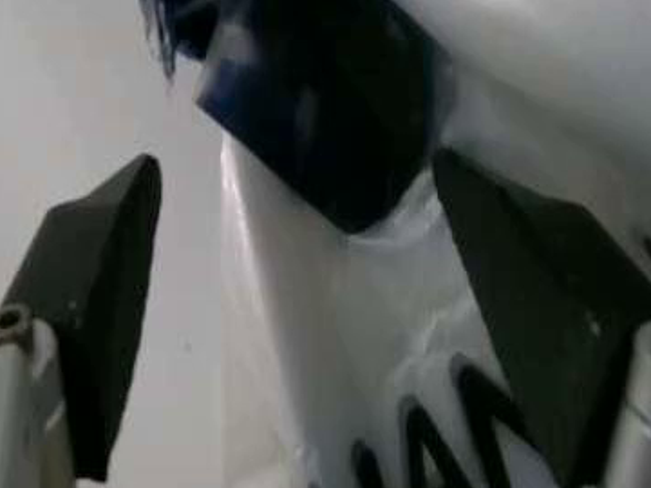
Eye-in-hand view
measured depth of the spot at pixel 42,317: 79 mm.
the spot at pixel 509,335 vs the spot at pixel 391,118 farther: The spot at pixel 391,118.
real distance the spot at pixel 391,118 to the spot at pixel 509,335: 45 mm.
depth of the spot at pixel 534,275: 94 mm.
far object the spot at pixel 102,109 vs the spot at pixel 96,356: The spot at pixel 102,109.
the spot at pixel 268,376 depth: 162 mm.
